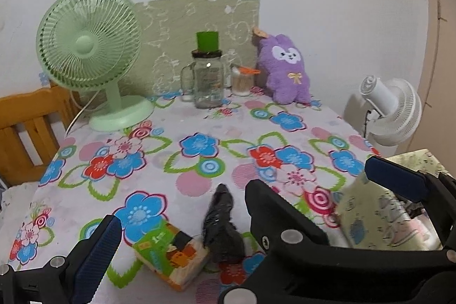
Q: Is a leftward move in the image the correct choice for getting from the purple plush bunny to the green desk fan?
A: Yes
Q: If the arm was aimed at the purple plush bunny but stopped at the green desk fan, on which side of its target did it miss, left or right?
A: Left
